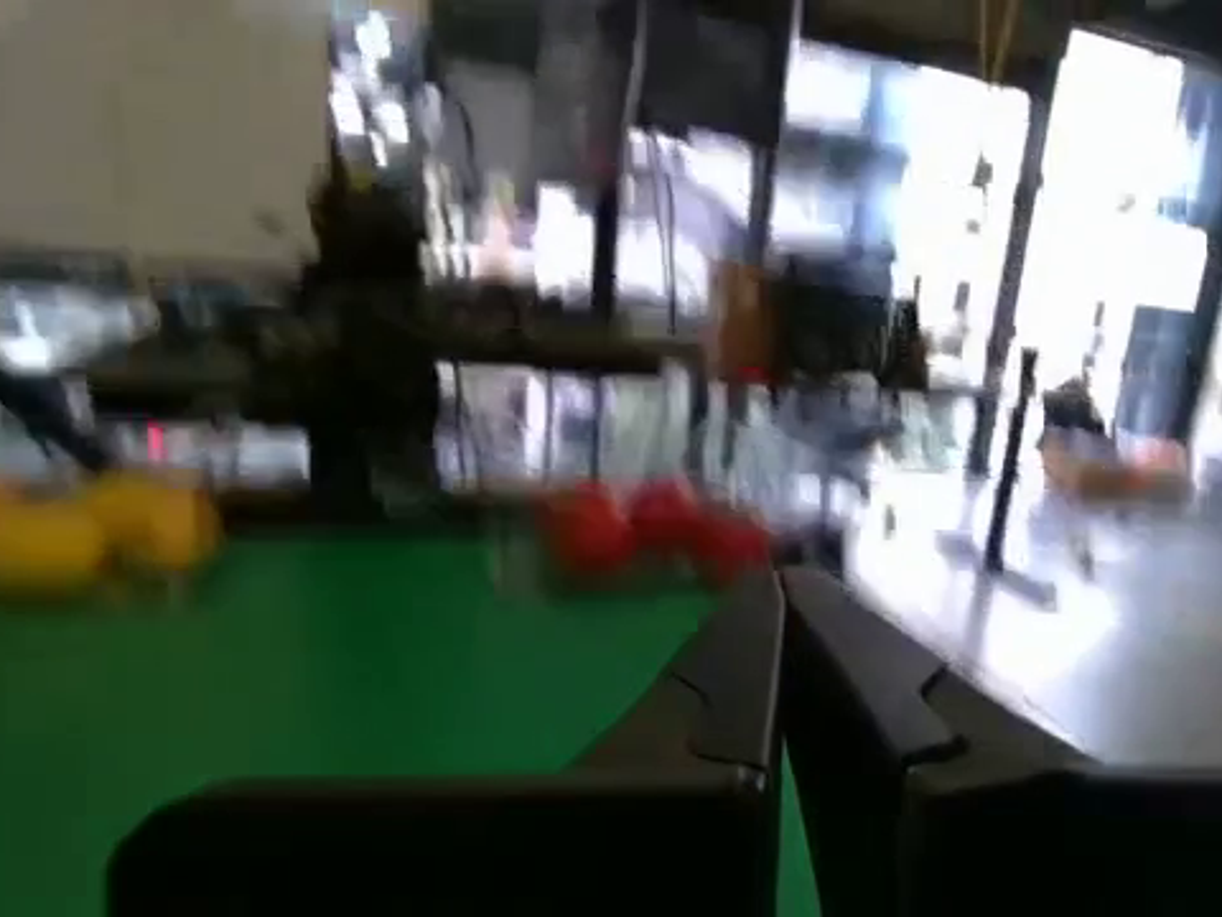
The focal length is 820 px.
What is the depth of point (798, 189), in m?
3.674
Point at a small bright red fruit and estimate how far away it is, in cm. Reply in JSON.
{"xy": [665, 513], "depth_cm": 65.0}
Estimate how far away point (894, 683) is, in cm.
7.1
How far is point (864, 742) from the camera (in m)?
0.067
